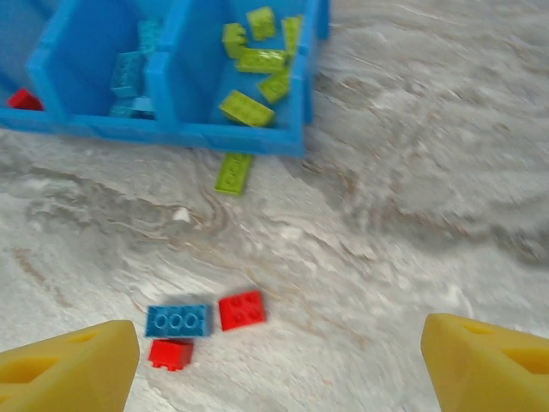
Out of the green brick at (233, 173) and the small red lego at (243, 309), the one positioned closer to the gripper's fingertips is the small red lego.
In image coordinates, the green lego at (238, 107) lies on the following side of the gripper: left.
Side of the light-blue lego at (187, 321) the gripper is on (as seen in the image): right
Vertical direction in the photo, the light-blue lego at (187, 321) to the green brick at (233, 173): up.
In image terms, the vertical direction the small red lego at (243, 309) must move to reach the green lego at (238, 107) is up.
